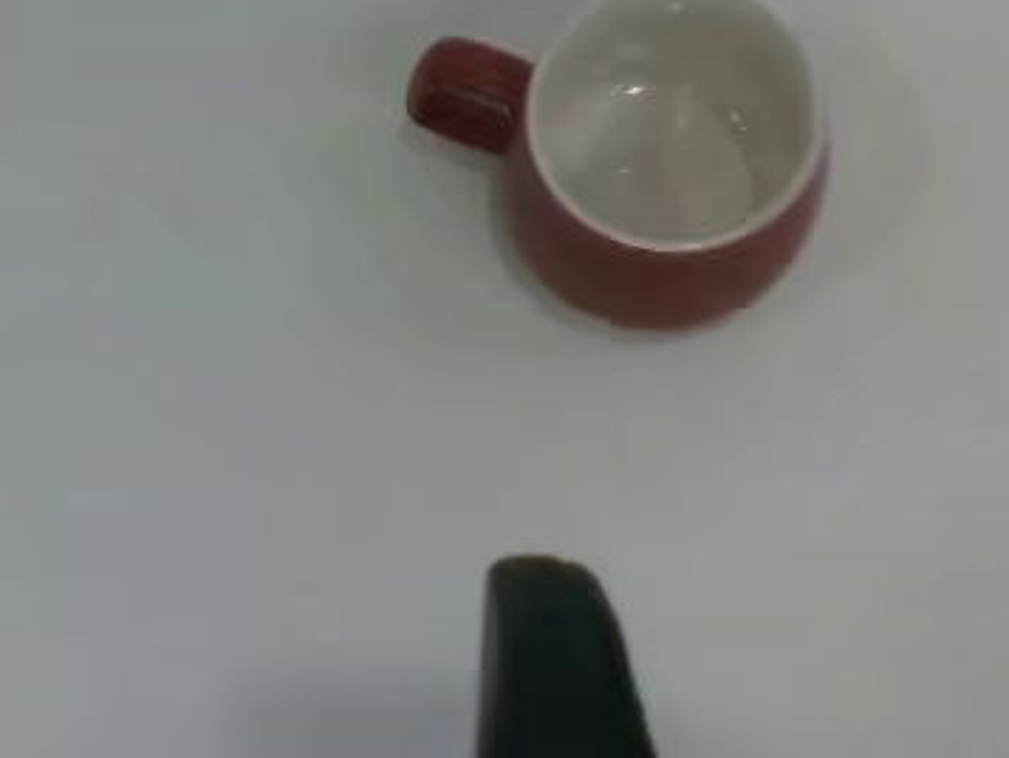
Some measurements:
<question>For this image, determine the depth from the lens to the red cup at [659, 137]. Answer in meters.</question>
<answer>0.520m</answer>
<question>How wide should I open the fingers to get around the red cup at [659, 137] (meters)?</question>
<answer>0.090m</answer>
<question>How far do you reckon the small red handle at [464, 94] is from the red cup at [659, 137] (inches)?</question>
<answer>2.5in</answer>
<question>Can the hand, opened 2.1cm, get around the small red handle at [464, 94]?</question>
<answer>no</answer>
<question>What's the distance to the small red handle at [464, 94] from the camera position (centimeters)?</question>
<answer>50.4cm</answer>
